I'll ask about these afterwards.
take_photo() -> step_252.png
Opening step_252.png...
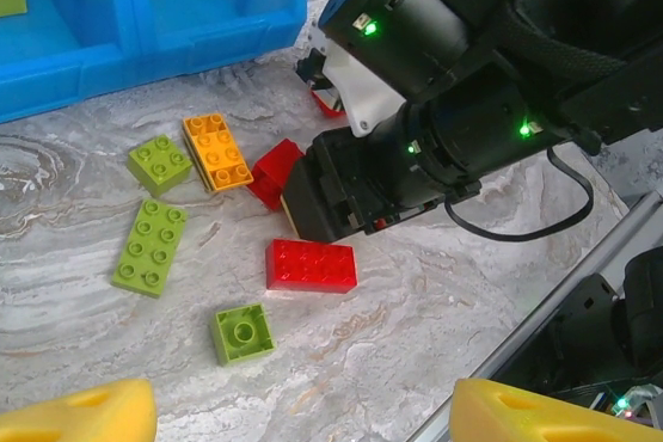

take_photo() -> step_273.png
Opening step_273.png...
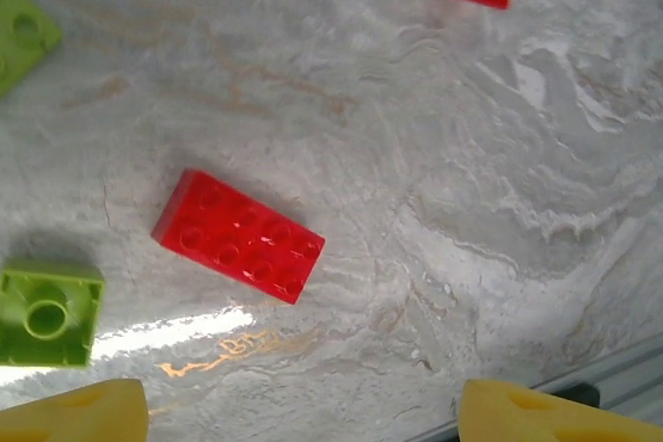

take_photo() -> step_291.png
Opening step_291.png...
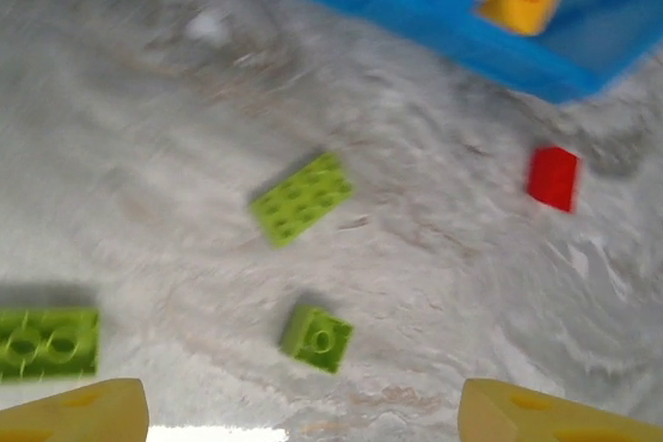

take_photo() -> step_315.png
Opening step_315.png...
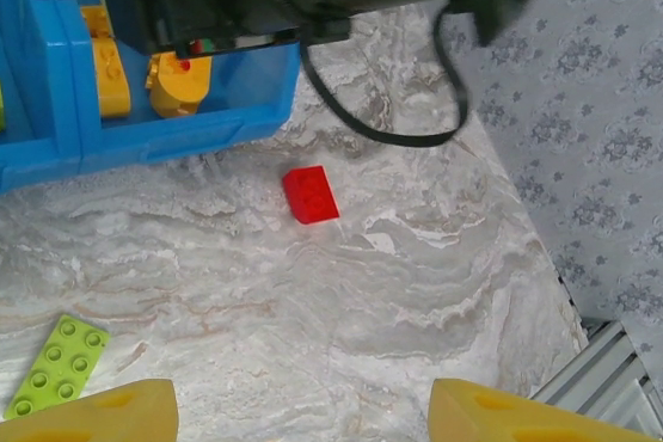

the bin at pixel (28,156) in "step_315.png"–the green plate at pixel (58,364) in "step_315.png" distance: 4.8 inches
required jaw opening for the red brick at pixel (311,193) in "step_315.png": 1.5 inches
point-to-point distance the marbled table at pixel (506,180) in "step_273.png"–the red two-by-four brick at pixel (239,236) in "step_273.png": 6.9 inches
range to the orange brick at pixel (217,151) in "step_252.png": 13.7 inches
